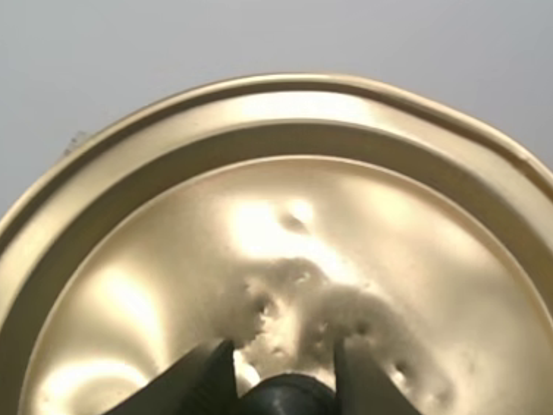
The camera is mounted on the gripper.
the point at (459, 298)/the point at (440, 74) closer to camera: the point at (459, 298)
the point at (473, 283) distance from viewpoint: 13.5 centimetres
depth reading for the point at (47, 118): 40.2 centimetres
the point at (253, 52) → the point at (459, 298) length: 30.0 centimetres
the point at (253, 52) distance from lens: 39.9 centimetres
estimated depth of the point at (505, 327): 13.2 centimetres
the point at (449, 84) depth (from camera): 39.3 centimetres
